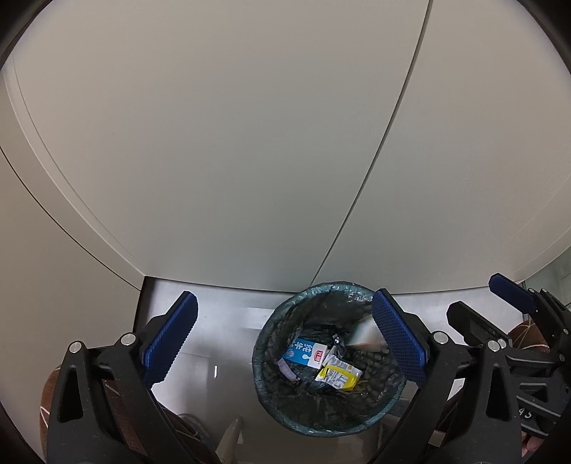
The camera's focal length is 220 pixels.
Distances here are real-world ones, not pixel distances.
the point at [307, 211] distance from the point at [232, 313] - 44.1 cm
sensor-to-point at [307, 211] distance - 24.4 cm
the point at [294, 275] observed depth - 41.3 cm
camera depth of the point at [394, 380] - 29.0 cm
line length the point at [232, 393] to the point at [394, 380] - 41.1 cm
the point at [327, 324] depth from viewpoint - 48.3 cm
